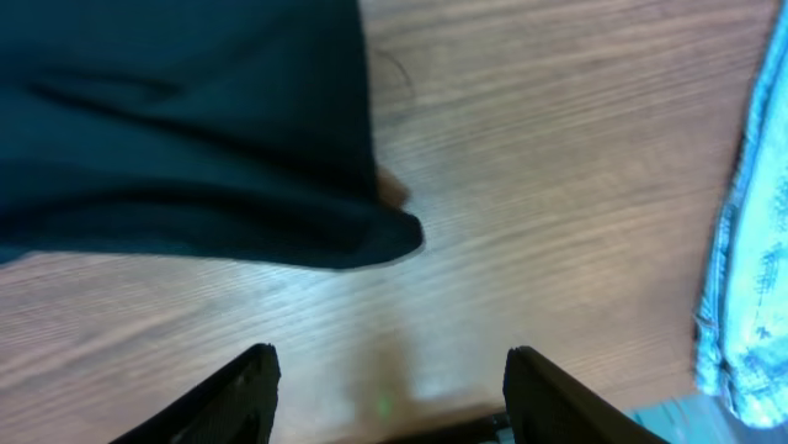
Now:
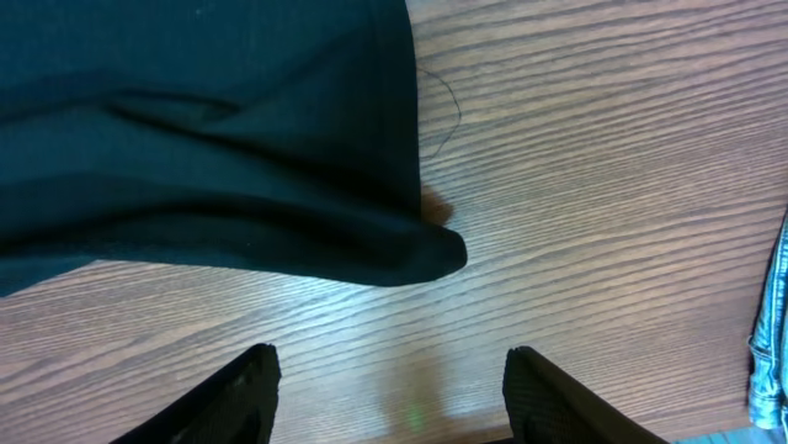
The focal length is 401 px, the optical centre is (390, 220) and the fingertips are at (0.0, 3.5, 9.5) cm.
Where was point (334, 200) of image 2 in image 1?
[287, 185]
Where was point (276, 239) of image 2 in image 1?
[227, 226]
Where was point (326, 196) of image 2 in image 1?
[279, 182]
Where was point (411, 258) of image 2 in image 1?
[368, 243]
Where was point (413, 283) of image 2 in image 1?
[371, 267]
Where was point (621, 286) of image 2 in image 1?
[577, 266]
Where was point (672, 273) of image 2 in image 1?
[624, 251]
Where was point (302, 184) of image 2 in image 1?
[253, 169]
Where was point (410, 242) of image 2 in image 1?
[366, 226]
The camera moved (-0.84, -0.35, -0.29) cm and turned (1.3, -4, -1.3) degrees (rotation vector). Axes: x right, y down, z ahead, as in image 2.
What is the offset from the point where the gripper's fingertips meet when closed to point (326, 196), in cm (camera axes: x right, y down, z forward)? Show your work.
Match in image 1: (279, 182)
Lens distortion: small
With the camera's turn undone = (279, 182) rotated by (-1.3, 4, 1.3) degrees = (310, 190)
Disparity in x = 310 - 326 = -16 px
Pixels from centre = 310 - 390 = -80 px
Depth = (focal length * move right - pixels from centre * move ahead) / disparity = (401 * (-0.84) - (-80) * (-0.29)) / (-16) = (-336.84 - 23.2) / (-16) = -360.04 / (-16) = 22.5 cm
Right of the camera = (x - centre x) * depth / focal length = (326 - 390) * 22.5 / 401 = -3.6 cm
Down from the camera = (y - centre y) * depth / focal length = (196 - 220) * 22.5 / 401 = -1.3 cm
Offset = (right, down, depth) - fingertips = (-3.6, -1.3, 22.5) - (0.0, 3.5, 9.5) = (-3.6, -4.8, 13.0) cm
Would closing now pinch that exact spot? no
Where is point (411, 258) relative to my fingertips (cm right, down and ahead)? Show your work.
Match in image 1: (368, 243)
Lens distortion: small, but the parallax is too slight for a reliable depth
Depth ~ 24.6 cm
Right of the camera = (x - centre x) * depth / focal length = (411 - 390) * 24.6 / 401 = 1.3 cm
Down from the camera = (y - centre y) * depth / focal length = (258 - 220) * 24.6 / 401 = 2.3 cm
Offset = (right, down, depth) - fingertips = (1.3, 2.3, 24.6) - (0.0, 3.5, 9.5) = (1.3, -1.2, 15.1) cm
Would closing now pinch that exact spot? no
